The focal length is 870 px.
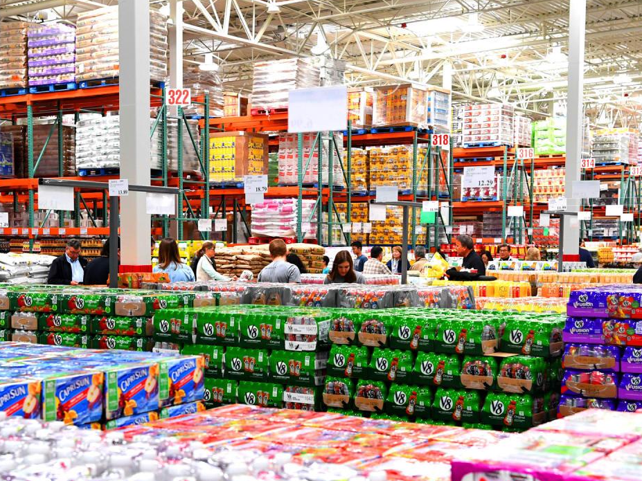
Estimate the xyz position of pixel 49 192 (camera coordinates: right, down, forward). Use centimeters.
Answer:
(-233, -42, 737)

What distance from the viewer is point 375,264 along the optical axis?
1103 cm

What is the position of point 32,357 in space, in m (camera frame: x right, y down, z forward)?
(-1.12, 0.46, 3.35)

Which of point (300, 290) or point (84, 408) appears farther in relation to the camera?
point (300, 290)

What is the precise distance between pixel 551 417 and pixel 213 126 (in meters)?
13.0

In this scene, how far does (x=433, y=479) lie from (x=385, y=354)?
3052 millimetres

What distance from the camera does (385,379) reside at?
510 cm

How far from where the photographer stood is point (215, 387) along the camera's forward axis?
552 centimetres

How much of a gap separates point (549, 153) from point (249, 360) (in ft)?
59.8

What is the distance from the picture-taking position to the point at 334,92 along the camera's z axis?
33.0 feet

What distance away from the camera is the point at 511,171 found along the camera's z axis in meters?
22.3

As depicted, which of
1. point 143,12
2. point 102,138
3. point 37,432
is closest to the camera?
point 37,432

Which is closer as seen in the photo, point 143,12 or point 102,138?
point 143,12

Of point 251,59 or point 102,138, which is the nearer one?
point 102,138

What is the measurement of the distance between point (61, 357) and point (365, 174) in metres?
13.2

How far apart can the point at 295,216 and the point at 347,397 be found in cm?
1009

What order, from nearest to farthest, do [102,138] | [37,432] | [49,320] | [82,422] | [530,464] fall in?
[530,464], [37,432], [82,422], [49,320], [102,138]

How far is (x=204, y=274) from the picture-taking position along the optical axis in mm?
11195

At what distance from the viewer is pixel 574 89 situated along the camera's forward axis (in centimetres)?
1577

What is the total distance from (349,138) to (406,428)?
42.3 feet

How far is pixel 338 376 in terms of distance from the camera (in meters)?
5.18

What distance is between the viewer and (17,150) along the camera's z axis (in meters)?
14.3

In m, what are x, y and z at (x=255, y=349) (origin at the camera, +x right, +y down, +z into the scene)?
(-0.40, 0.67, 5.33)
